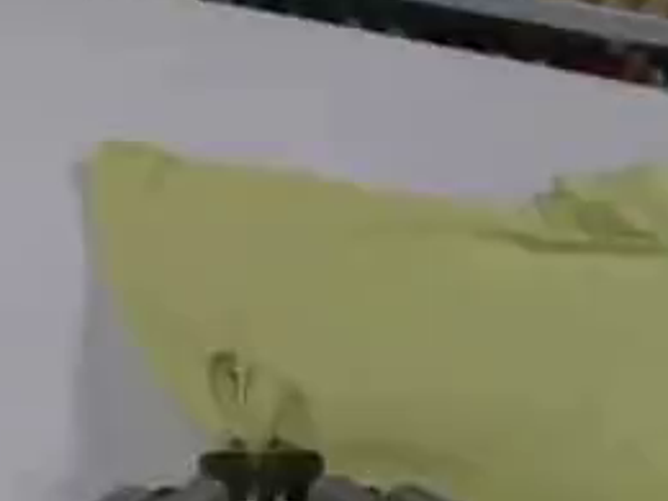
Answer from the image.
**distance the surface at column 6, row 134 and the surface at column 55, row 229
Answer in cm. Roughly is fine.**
About 8 centimetres.

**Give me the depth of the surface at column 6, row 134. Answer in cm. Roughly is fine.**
About 41 centimetres.

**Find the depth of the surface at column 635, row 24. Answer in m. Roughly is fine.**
About 1.41 metres.

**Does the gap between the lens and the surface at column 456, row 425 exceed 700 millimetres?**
No.

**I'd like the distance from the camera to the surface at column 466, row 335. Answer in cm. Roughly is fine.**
About 38 centimetres.

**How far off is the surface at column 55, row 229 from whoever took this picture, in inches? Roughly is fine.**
About 14 inches.

